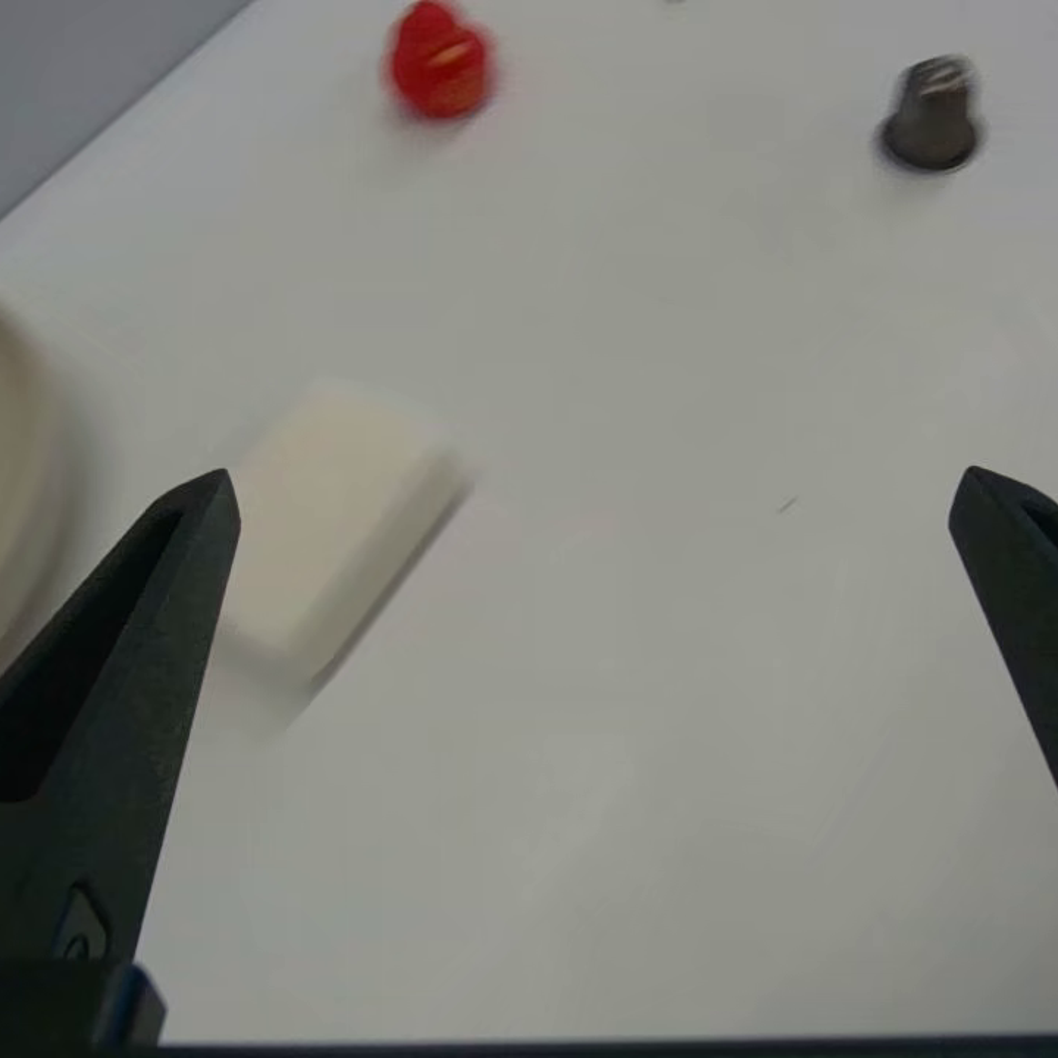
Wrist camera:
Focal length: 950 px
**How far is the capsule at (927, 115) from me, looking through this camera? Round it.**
32 centimeters

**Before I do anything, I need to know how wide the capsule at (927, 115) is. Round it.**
3 centimeters

